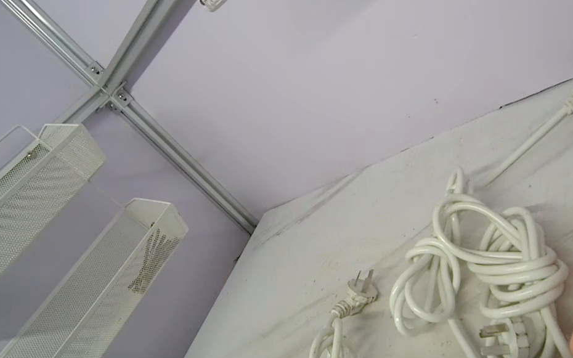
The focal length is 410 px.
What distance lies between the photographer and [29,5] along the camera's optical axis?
808 mm

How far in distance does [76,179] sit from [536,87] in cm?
66.9

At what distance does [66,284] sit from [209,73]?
1.307 feet

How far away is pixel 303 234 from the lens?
0.719 metres

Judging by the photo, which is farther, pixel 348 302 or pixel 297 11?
pixel 297 11

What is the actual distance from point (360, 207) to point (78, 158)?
1.453ft

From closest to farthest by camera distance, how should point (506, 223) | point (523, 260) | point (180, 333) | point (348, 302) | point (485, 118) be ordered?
point (523, 260) → point (506, 223) → point (348, 302) → point (485, 118) → point (180, 333)

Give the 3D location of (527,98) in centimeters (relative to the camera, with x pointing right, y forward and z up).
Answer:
(30.5, 51.0, 9.2)

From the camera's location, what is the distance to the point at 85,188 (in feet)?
2.579

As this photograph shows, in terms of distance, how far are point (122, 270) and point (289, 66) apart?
0.383m

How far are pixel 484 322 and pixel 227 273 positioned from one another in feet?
2.191

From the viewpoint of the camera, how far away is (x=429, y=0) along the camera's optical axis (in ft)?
1.629

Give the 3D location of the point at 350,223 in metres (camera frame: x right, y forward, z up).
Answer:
(0.100, 0.626, -0.065)

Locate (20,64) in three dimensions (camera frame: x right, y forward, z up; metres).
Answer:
(-0.460, 0.787, 0.180)

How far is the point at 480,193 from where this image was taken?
452mm

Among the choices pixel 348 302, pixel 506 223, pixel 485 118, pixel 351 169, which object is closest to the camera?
pixel 506 223

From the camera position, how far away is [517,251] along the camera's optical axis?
13.84 inches

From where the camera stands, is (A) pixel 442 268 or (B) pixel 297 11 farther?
(B) pixel 297 11

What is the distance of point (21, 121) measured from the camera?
29.89 inches

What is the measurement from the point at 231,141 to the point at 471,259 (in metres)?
0.561

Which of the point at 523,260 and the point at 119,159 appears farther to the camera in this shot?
the point at 119,159

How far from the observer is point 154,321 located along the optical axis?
790 millimetres

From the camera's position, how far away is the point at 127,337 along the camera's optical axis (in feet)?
2.471
